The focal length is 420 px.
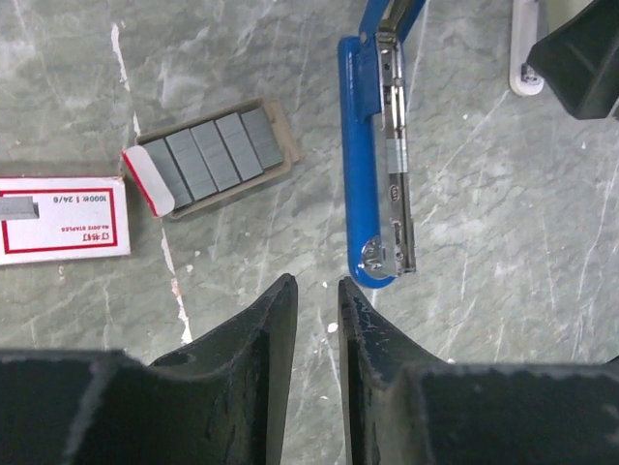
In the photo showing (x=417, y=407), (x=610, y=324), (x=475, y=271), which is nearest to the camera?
(x=417, y=407)

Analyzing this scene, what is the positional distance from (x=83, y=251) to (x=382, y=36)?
18.6 cm

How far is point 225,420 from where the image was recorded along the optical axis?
58 mm

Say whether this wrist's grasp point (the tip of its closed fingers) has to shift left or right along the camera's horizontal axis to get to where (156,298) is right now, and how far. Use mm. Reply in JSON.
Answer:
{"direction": "left", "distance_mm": 83}

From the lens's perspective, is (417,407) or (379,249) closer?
(417,407)

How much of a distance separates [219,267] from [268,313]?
0.136 meters

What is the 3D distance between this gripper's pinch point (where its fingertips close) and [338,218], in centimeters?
11.4

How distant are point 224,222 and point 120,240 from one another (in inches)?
2.14

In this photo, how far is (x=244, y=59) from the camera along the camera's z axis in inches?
8.96

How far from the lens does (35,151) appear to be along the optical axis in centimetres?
19.7

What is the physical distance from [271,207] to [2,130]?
0.422 ft

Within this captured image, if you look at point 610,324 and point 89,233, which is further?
point 610,324

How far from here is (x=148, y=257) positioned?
22.0cm

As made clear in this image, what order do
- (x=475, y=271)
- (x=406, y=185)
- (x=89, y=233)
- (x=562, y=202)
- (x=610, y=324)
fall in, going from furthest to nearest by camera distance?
1. (x=610, y=324)
2. (x=562, y=202)
3. (x=475, y=271)
4. (x=406, y=185)
5. (x=89, y=233)

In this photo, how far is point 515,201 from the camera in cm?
31.6

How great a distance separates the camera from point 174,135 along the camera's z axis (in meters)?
0.212

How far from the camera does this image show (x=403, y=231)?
0.797 feet

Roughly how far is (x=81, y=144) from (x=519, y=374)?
218mm

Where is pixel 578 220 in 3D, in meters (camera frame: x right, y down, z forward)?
(0.235, -0.011, 0.348)

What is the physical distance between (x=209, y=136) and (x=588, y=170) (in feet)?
1.053

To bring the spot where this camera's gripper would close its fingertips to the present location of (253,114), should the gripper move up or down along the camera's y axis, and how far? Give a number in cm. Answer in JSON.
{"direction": "up", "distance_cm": 8.1}

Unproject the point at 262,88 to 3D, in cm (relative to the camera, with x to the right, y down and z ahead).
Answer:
(-2.6, -7.9, 23.3)

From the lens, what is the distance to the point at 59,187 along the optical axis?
7.40 inches

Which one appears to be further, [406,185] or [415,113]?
[415,113]

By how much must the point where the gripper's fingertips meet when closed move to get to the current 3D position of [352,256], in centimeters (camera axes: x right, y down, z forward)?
(2.4, -0.4, 11.0)

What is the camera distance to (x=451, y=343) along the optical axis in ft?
1.001

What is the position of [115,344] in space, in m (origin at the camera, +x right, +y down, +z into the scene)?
(-0.099, 0.057, 0.218)
